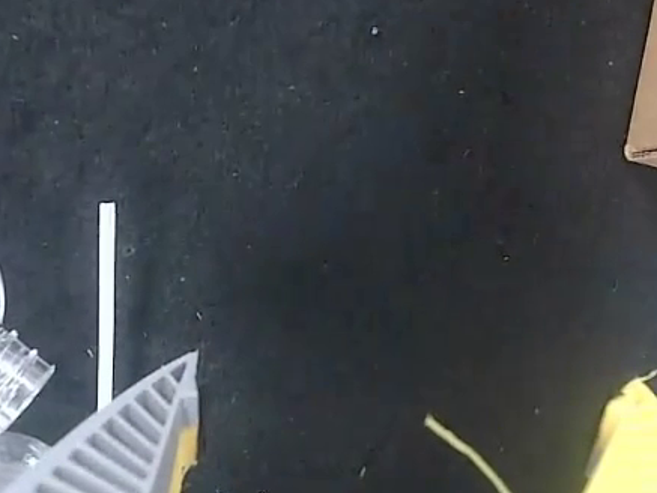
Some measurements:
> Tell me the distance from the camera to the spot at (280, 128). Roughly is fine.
7 inches
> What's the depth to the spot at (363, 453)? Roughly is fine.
8 inches
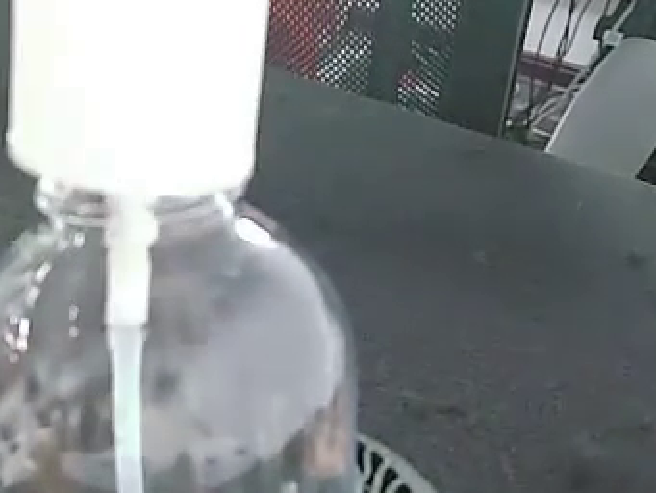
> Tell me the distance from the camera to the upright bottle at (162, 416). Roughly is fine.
4 inches
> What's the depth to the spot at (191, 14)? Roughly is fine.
4 inches
